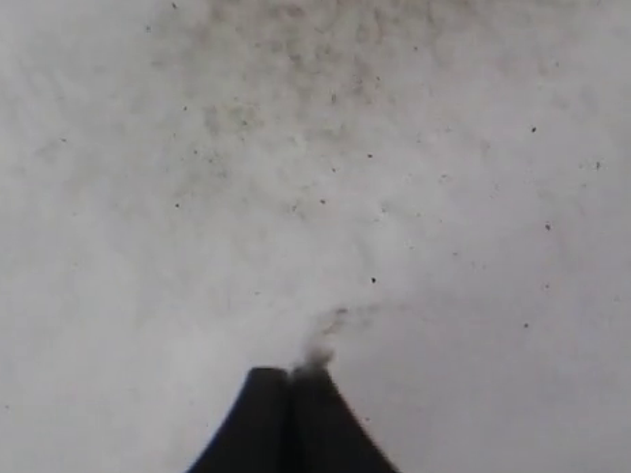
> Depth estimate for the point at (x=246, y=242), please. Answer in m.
0.312
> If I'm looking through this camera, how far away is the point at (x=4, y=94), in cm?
34.2
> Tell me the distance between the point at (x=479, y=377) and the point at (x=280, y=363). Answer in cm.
8.4
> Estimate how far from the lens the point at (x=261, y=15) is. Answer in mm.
356
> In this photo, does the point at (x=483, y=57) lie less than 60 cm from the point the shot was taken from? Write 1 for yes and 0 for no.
1
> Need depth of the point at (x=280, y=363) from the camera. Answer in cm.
29.2
